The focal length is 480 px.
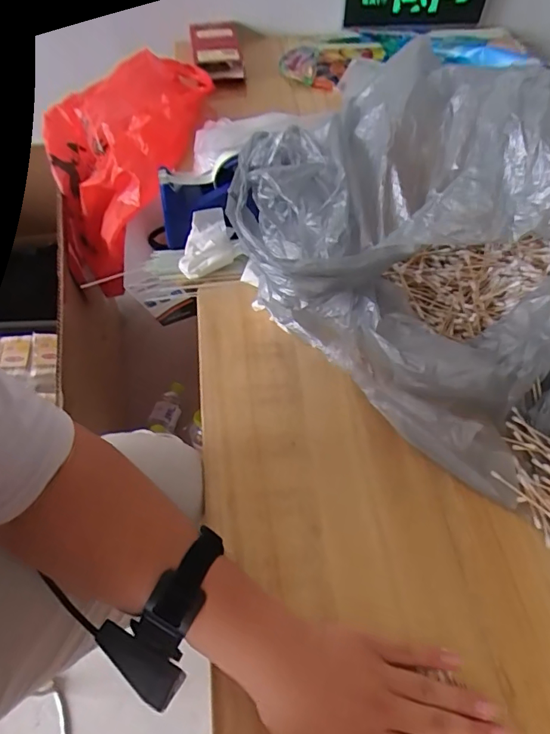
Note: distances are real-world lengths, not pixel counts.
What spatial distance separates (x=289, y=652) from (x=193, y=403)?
75.6cm

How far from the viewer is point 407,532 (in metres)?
0.453

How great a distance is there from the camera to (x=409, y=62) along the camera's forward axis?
0.552 metres

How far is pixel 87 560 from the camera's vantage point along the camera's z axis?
1.241 feet

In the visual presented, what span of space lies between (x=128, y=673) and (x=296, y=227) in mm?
448

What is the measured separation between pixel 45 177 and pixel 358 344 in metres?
0.678

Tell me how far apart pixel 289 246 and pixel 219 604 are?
401 millimetres

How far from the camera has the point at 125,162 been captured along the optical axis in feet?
2.406

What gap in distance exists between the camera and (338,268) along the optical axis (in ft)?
1.593

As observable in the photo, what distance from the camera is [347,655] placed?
0.359 meters

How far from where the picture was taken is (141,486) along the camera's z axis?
400 mm

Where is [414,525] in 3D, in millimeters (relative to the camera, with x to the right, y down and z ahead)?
(134, 151, 456)

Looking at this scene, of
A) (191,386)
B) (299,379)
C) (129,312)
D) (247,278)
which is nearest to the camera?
(299,379)

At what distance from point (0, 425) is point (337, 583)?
0.310 m

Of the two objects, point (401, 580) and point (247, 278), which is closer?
point (401, 580)

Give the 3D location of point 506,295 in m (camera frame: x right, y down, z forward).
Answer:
(0.275, -0.085, 0.567)

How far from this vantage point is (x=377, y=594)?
42.8 cm

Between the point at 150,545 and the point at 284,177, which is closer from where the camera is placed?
the point at 150,545

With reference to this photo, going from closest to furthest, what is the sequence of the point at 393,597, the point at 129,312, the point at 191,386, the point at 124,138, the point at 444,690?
1. the point at 444,690
2. the point at 393,597
3. the point at 124,138
4. the point at 191,386
5. the point at 129,312

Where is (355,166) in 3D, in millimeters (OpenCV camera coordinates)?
(91, -227, 539)

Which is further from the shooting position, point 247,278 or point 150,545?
point 247,278

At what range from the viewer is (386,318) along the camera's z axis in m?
0.522

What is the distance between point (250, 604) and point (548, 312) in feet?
1.259
